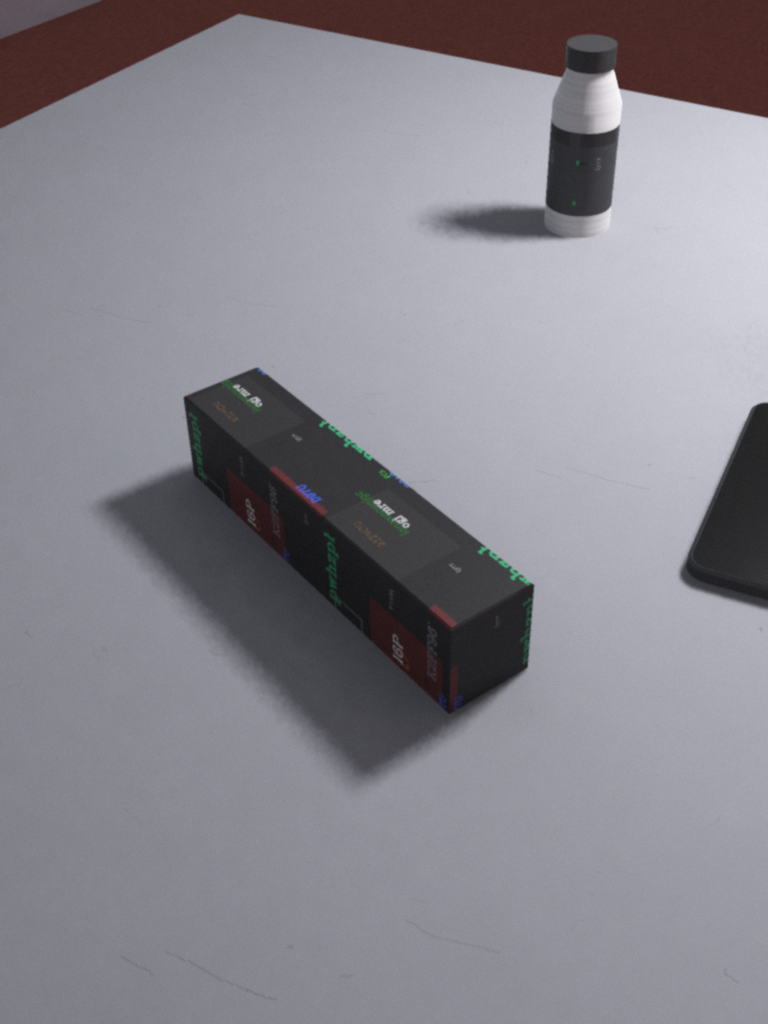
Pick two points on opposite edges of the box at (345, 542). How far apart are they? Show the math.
True span: about 6.2 cm
Edges: (309, 581), (402, 482)
Span in the image = sqrt((402 - 309)^2 + (581 - 482)^2) = 136 px
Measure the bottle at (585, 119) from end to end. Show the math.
True span: about 12.2 cm
Edges: (577, 237), (592, 35)
Span in the image = sqrt((592 - 577)^2 + (237 - 35)^2) = 203 px
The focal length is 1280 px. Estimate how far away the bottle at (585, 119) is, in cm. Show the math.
Depth = focal length * true span / span in the image = 1280 * 12.2 / 203 = 76.9 cm
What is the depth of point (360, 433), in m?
0.656
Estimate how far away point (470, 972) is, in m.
0.419
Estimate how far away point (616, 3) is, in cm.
406.6
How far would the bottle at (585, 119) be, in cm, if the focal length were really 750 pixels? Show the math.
Depth = focal length * true span / span in the image = 750 * 12.2 / 203 = 45.1 cm
